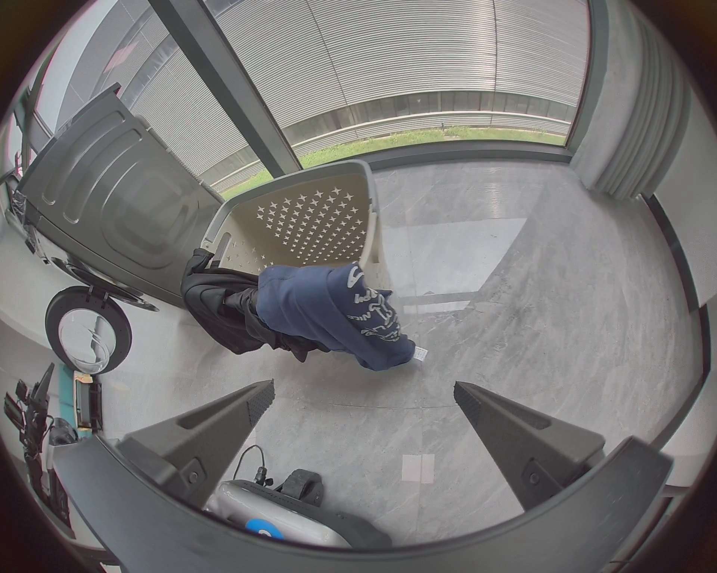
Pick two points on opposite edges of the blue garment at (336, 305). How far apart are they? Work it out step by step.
Actual size ≈ 21.9 cm
Edge pixels: (260, 275), (401, 332)
Apparent size = √((401 - 260)² + (332 - 275)²) = 152 px
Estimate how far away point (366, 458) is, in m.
0.402
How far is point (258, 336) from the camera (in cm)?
29.2
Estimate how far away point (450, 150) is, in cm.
70.4
